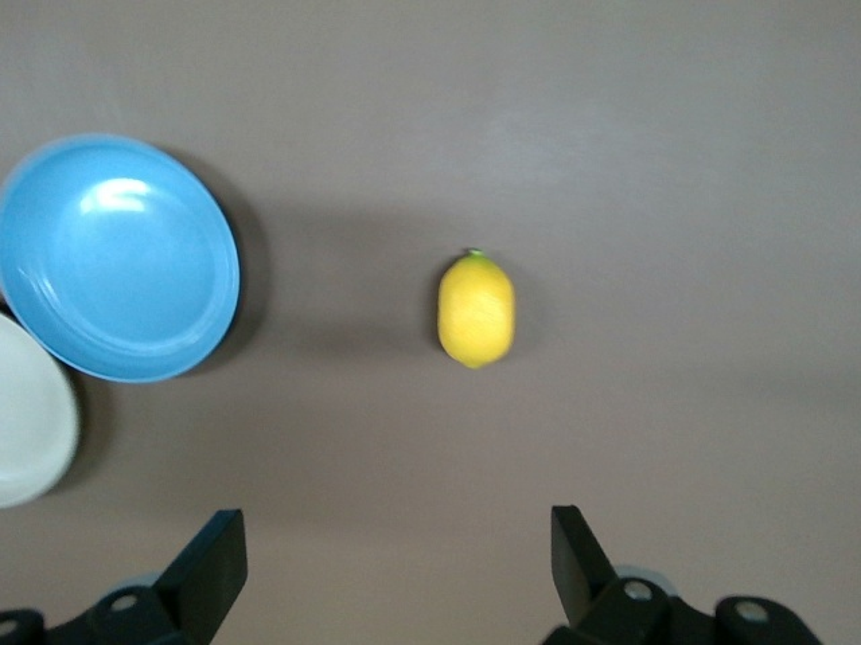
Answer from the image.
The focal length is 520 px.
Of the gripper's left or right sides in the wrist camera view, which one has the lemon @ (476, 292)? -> right
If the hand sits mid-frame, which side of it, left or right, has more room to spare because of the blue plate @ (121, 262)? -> right
